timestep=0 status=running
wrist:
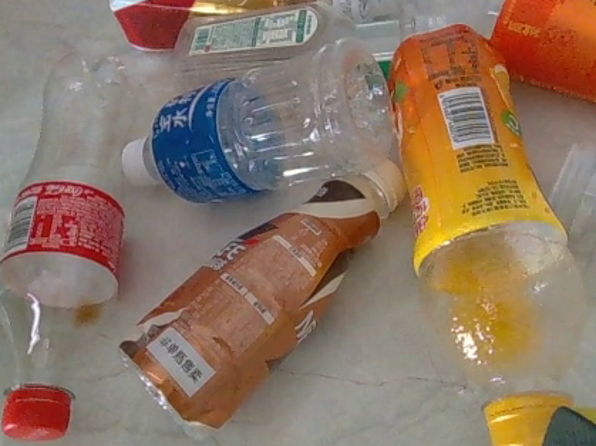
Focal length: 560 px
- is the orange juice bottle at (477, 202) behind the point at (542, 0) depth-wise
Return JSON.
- {"result": false}
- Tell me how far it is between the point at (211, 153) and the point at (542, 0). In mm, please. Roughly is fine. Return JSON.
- {"result_mm": 185}
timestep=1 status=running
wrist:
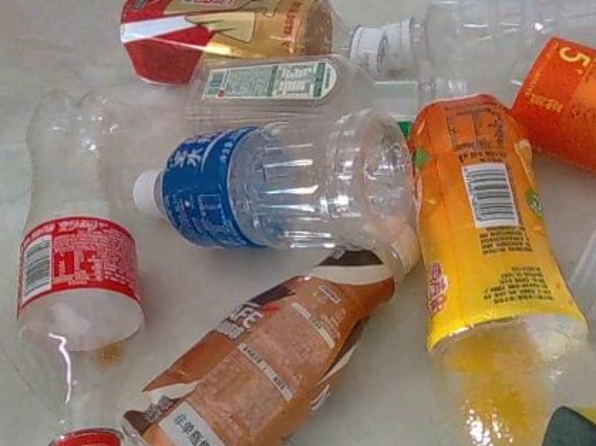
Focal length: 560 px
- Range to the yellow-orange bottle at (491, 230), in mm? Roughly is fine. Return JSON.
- {"result_mm": 244}
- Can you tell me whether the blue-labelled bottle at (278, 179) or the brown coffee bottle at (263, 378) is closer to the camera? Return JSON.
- {"result": "brown coffee bottle"}
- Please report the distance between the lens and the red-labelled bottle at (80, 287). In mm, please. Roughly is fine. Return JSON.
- {"result_mm": 255}
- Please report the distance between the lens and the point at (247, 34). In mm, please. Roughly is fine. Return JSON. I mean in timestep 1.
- {"result_mm": 355}
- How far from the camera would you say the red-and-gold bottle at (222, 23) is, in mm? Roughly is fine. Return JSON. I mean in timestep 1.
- {"result_mm": 359}
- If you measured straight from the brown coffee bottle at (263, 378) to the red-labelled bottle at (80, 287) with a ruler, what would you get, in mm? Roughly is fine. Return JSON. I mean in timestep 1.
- {"result_mm": 99}
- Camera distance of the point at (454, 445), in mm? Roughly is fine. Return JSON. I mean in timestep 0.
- {"result_mm": 242}
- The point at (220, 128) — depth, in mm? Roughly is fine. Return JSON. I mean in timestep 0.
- {"result_mm": 280}
